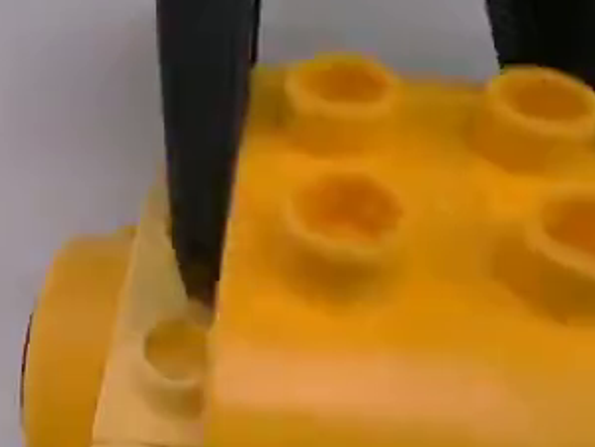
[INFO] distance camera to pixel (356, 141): 2.7 inches
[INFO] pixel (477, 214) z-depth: 2.5 inches
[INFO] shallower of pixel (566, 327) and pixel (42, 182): pixel (566, 327)
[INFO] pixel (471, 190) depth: 2.5 inches
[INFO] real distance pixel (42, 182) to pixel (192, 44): 3.4 inches
